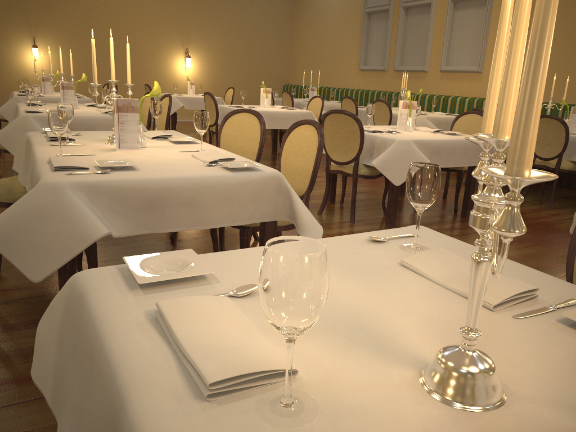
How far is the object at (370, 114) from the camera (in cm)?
483.3
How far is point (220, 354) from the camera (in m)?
0.79
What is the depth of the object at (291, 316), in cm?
63.5
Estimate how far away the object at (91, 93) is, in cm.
605.9
